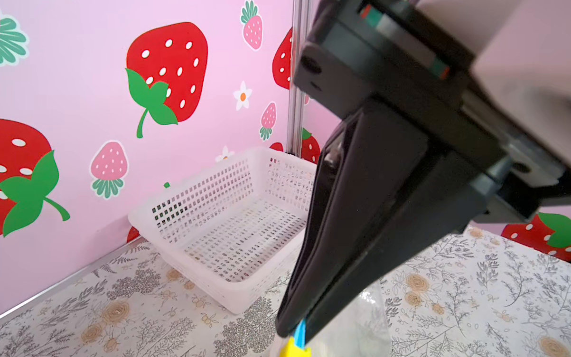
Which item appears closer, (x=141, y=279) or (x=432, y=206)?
(x=432, y=206)

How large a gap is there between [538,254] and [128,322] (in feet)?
2.55

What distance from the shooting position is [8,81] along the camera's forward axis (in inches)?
17.01

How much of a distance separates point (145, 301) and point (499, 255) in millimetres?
673

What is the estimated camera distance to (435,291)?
0.55 meters

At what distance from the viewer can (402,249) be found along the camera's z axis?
0.333 feet

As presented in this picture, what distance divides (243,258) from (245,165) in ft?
0.71

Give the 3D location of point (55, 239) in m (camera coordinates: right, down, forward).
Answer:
(-0.391, 0.097, 0.526)

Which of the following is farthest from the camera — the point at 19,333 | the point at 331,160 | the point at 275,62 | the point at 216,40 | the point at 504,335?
the point at 275,62

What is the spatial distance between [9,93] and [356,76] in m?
0.53

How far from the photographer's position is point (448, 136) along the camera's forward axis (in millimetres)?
97

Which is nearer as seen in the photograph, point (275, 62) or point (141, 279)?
point (141, 279)

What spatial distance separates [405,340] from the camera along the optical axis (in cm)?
46.7

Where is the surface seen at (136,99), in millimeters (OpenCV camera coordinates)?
(-268, -128, 581)

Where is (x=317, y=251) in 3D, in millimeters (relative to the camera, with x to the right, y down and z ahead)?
(10, 23, 106)

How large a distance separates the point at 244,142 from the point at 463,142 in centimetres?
77.1

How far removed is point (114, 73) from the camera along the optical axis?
54.0cm

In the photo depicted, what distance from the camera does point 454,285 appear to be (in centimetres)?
56.2

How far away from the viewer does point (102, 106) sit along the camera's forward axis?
537 mm

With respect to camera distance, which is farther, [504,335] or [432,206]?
[504,335]

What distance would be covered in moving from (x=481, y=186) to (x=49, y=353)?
21.81 inches

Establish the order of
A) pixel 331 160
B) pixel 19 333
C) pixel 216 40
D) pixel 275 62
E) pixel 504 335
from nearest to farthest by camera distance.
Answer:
pixel 331 160 < pixel 19 333 < pixel 504 335 < pixel 216 40 < pixel 275 62

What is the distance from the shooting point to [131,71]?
56.1 centimetres
